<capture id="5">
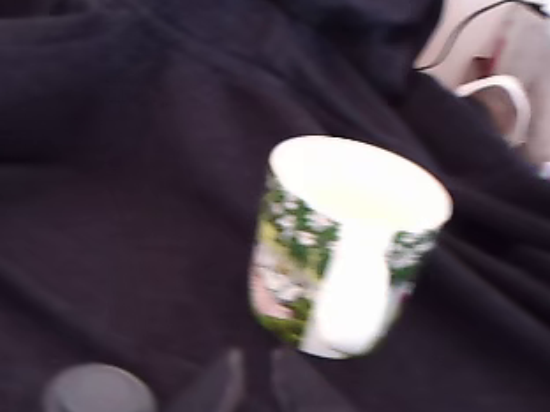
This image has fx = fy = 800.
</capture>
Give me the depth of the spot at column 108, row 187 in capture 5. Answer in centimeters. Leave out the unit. 45.0
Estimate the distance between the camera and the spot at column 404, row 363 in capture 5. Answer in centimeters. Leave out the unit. 38.5
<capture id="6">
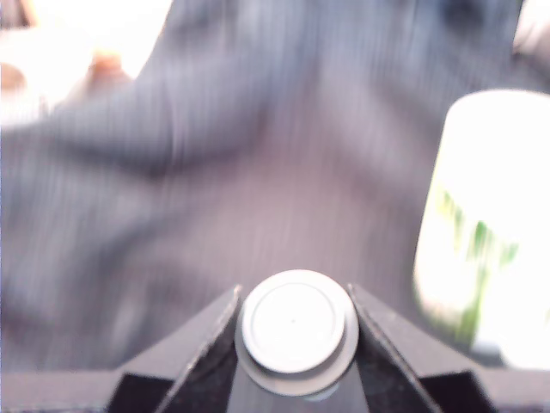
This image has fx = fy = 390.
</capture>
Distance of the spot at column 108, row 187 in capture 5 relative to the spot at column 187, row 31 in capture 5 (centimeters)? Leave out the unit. 11.5
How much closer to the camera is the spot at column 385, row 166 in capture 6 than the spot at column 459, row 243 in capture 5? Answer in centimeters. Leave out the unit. 15.9
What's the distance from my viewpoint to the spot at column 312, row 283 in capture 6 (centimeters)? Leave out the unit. 11.4
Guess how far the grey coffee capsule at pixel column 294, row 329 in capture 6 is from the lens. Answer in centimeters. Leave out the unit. 10.5
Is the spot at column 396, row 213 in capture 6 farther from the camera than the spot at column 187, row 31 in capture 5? nope
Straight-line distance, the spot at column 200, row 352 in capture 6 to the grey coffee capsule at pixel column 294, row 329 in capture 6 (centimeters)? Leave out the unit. 2.7
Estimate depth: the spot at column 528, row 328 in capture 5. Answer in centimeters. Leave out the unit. 41.5
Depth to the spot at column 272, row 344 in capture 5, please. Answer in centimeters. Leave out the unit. 37.2
